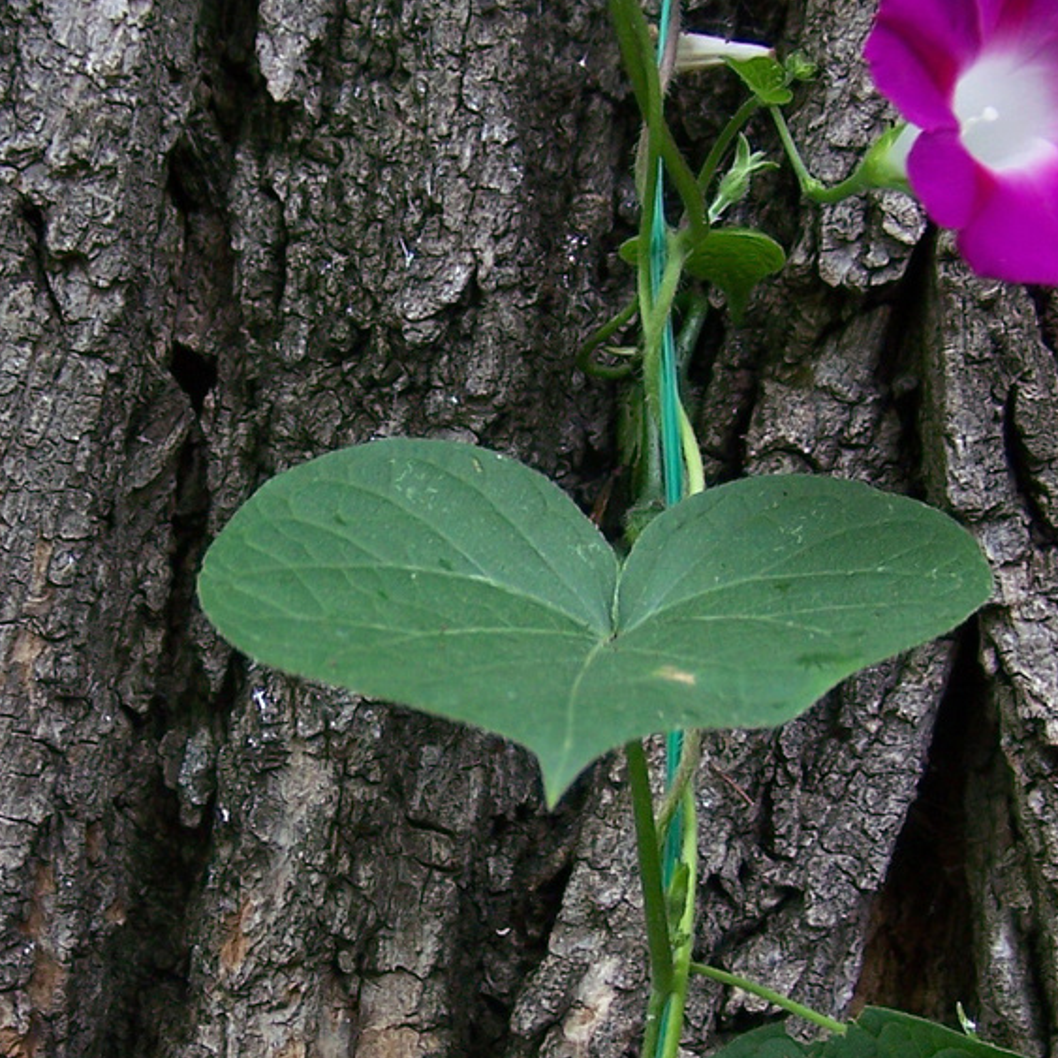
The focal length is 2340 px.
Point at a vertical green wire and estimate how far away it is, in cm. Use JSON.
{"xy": [669, 752], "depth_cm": 36.2}
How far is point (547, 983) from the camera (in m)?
0.365
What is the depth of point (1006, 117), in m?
0.312
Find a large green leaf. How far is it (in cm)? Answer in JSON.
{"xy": [568, 606], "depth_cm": 28.9}
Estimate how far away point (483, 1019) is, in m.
0.374
